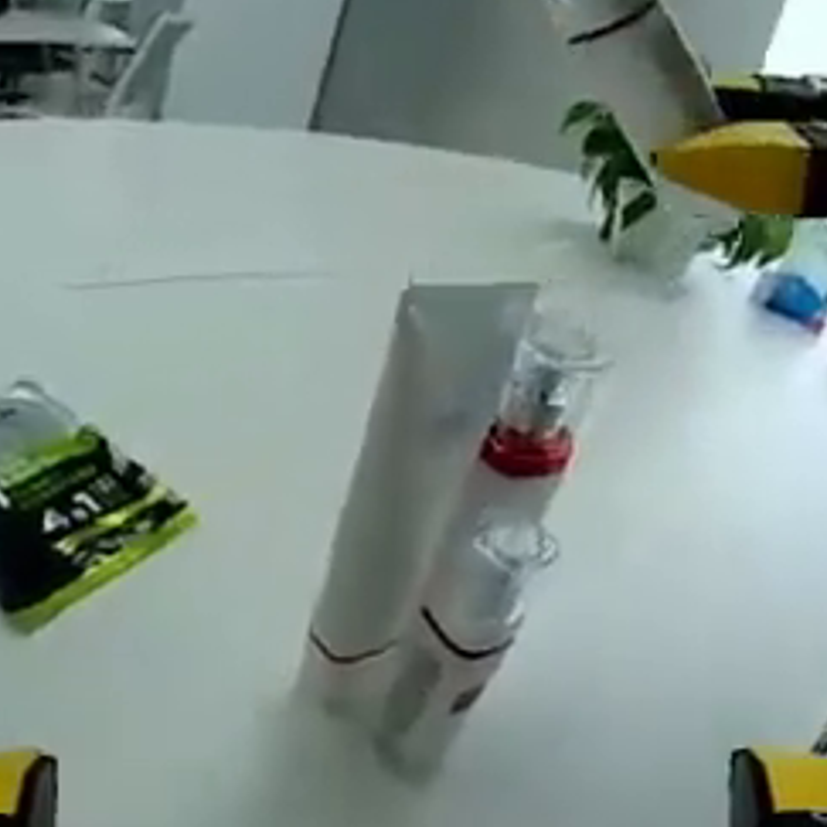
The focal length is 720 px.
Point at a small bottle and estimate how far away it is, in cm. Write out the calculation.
Location: (464, 634)
Edges: (417, 622), (499, 664)
Apparent size = √((499 - 417)² + (664 - 622)²) = 92 px
Real size ≈ 3.2 cm
Distance = focal length · real size / apparent size = 720 · 3.2 / 92 = 25.0 cm
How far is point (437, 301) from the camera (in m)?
0.198
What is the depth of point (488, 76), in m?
2.979
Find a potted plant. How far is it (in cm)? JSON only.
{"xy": [638, 229], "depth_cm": 102.7}
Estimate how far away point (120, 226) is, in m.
0.663
